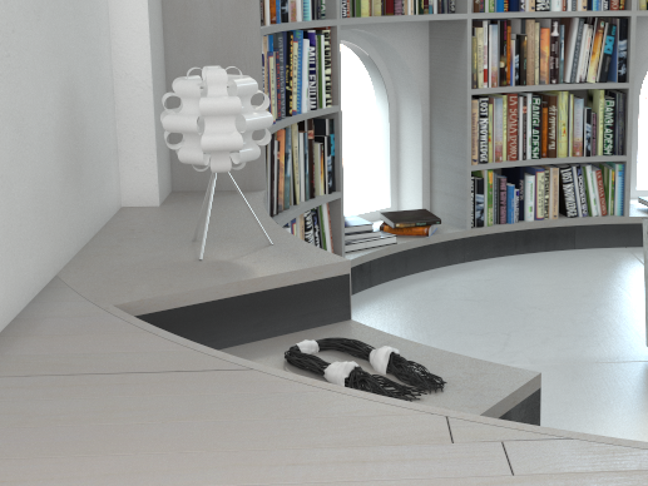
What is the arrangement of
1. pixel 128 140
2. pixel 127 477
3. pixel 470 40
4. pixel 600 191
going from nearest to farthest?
pixel 127 477, pixel 128 140, pixel 470 40, pixel 600 191

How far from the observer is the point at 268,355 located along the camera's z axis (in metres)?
2.87

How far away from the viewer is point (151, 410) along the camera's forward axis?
6.79 feet

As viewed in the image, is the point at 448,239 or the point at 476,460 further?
the point at 448,239

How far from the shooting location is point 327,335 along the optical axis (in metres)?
3.01

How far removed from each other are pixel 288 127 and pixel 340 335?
186 centimetres

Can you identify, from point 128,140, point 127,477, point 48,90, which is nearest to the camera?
point 127,477

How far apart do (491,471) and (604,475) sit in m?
0.18

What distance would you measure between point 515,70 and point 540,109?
0.26m

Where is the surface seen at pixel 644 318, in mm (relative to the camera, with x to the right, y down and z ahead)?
(1394, 331, 4737)

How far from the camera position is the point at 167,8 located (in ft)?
13.2

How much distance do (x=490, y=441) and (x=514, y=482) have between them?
162 millimetres

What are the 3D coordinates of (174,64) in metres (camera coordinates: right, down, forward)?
(-0.53, -0.64, 4.06)

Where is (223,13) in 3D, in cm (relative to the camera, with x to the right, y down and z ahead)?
(-36, -82, 401)

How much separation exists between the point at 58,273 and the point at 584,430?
5.72ft

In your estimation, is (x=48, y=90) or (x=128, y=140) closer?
(x=48, y=90)

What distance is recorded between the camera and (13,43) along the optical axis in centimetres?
269

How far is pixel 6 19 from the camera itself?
2.64m

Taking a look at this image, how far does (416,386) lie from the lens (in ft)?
8.52

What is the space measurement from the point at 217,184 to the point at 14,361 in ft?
6.12

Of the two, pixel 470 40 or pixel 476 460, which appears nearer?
pixel 476 460

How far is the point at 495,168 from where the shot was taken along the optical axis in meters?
6.08

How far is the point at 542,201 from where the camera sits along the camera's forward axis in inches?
232
